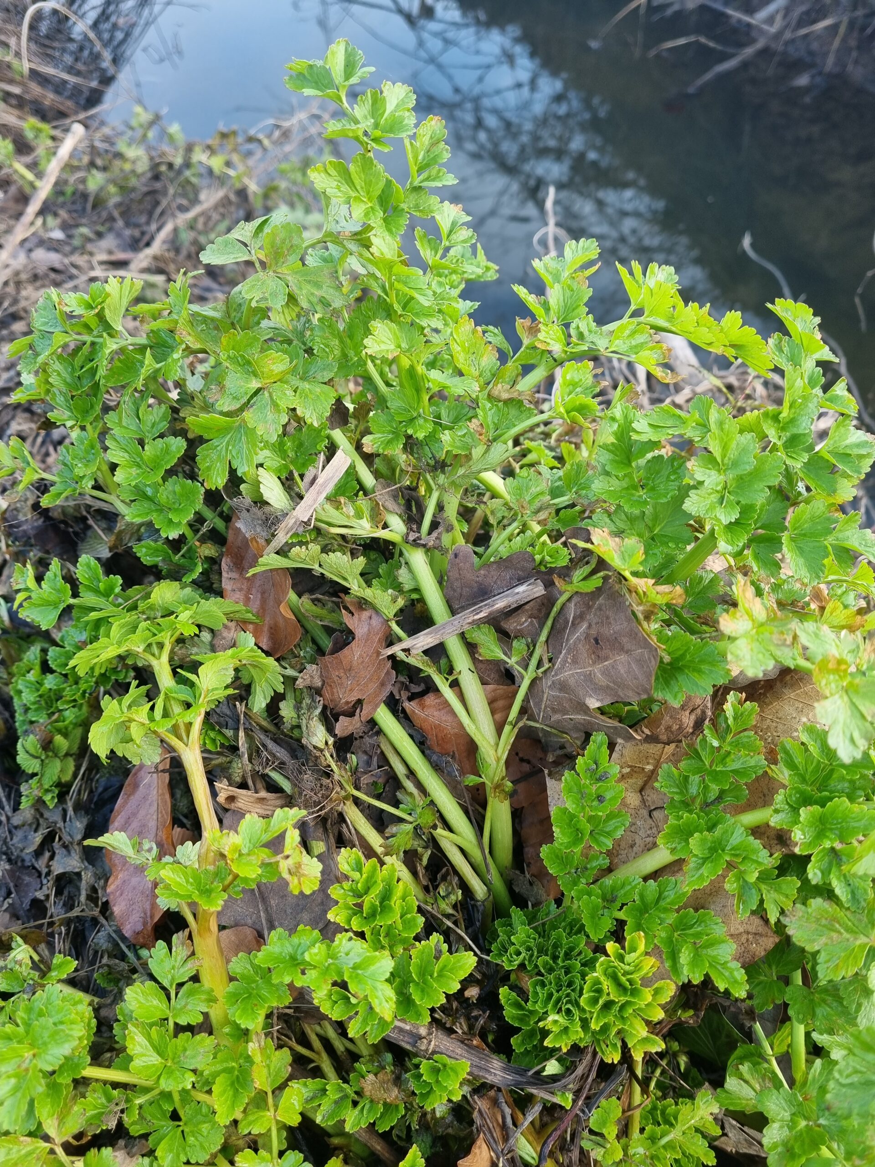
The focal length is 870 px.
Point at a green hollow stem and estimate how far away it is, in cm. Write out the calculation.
Location: (459, 664)
Edges: (336, 430), (501, 909)
Size in the image = √((501 − 336)² + (909 − 430)²) = 507 px
True size ≈ 24.5 cm
Depth = focal length × true size ÷ size in the image = 870 × 24.5 ÷ 507 = 42.0 cm
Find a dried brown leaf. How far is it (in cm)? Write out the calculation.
Location: (140, 824)
Edges: (131, 938), (163, 754)
Size in the image = √((163 − 131)² + (938 − 754)²) = 187 px
True size ≈ 9.2 cm
Depth = focal length × true size ÷ size in the image = 870 × 9.2 ÷ 187 = 42.8 cm
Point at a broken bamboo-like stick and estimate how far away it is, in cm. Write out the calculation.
Location: (469, 617)
Edges: (380, 655), (543, 584)
Size in the image = √((543 − 380)² + (655 − 584)²) = 178 px
True size ≈ 8.5 cm
Depth = focal length × true size ÷ size in the image = 870 × 8.5 ÷ 178 = 41.5 cm
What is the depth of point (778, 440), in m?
0.364
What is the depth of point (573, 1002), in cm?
36.1
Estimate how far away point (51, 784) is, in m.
0.484
